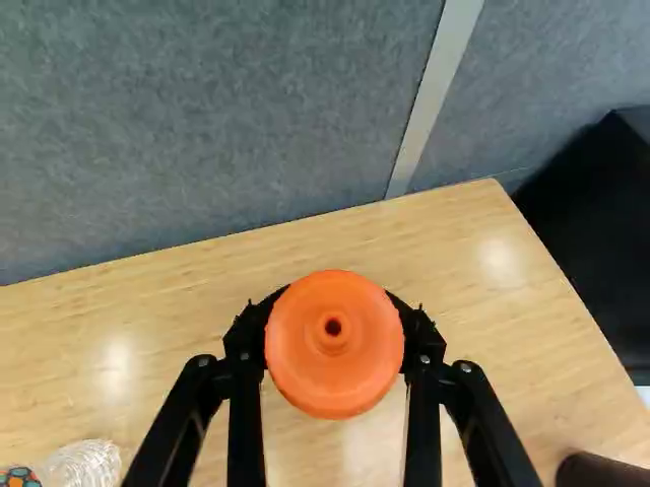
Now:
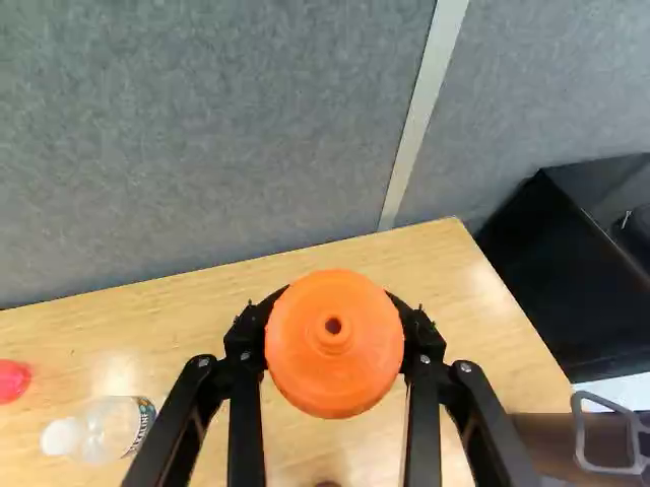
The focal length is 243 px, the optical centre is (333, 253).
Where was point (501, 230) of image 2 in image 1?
[541, 196]
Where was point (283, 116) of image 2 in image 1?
out of view
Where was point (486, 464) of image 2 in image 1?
on the gripper
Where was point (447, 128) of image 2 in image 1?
[507, 23]
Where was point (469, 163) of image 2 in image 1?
[524, 95]
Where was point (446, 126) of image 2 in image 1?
[506, 19]
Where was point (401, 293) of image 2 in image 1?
[421, 284]
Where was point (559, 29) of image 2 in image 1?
out of view
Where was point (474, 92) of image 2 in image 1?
out of view
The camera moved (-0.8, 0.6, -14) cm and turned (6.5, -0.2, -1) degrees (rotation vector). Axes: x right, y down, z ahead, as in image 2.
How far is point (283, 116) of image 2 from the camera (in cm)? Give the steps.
Same point in image 1: out of view, so can't triangulate
Depth by eye ≈ 31.6 cm
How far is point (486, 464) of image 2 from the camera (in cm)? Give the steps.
Same point in image 1: it moves with the camera, so can't triangulate
Depth by eye ≈ 8.9 cm
